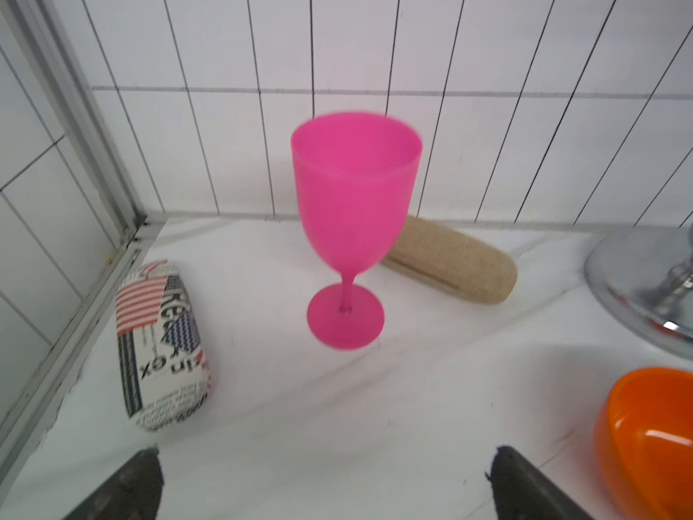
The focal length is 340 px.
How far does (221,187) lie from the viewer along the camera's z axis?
0.428 meters

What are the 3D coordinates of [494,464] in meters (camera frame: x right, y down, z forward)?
(0.039, 0.051, 0.093)

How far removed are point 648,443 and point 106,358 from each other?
410 millimetres

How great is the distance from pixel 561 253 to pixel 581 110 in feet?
0.450

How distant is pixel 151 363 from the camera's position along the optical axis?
0.233 meters

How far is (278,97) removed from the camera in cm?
36.1

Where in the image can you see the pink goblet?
(352,219)

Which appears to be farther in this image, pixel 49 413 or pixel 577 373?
pixel 577 373

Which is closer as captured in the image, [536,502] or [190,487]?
[536,502]

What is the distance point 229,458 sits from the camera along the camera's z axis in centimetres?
22.6

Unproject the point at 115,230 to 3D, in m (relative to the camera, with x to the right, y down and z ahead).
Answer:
(-0.312, -0.037, 0.428)

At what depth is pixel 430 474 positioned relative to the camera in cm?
23.2

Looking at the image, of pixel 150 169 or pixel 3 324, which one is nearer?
pixel 3 324

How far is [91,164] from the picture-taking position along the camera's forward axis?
1.241 feet

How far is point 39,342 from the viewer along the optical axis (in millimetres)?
327

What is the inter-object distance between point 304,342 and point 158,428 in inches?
4.95

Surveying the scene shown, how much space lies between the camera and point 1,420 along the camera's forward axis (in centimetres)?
27.5

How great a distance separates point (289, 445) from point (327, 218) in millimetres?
155
